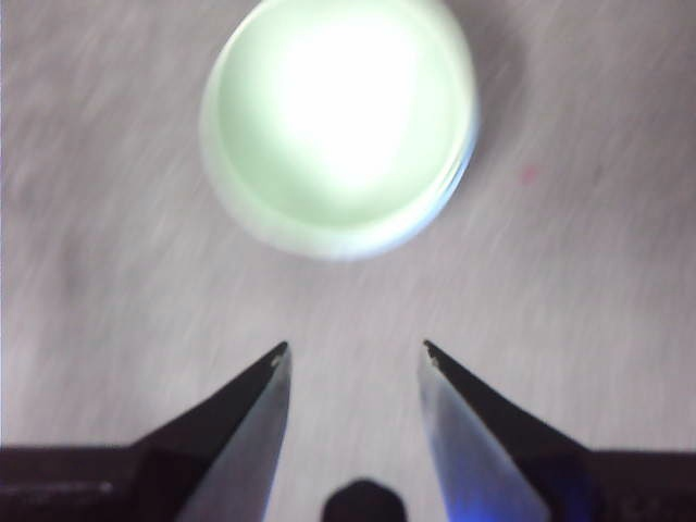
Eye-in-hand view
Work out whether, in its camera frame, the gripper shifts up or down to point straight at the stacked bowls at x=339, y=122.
up

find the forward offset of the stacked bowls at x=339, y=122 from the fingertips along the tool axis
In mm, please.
202

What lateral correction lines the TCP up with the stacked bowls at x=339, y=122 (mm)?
10 left

